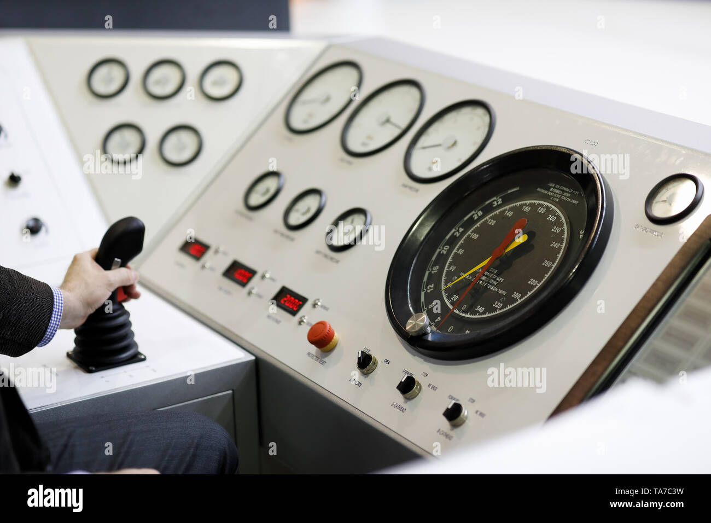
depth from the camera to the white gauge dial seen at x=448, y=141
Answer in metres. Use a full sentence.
The depth of the white gauge dial seen at x=448, y=141 is 1.53 meters.
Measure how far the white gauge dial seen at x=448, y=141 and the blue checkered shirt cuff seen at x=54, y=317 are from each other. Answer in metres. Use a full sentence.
The actual distance between the white gauge dial seen at x=448, y=141 and the blue checkered shirt cuff seen at x=54, y=317 is close to 0.61 meters.
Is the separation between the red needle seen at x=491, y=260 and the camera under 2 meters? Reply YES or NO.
YES
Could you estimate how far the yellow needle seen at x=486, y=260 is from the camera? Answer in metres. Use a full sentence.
The yellow needle seen at x=486, y=260 has a depth from the camera of 1.36 meters.
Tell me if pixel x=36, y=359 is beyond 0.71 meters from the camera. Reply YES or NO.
YES
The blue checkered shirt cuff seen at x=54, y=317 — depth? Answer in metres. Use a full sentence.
The estimated depth of the blue checkered shirt cuff seen at x=54, y=317 from the camera is 1.34 meters.
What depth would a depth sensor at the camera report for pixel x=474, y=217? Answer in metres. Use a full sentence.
Measured from the camera, pixel x=474, y=217 is 1.41 meters away.
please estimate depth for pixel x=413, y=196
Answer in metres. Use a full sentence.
The distance between the camera and pixel x=413, y=196 comes out to 1.50 meters.
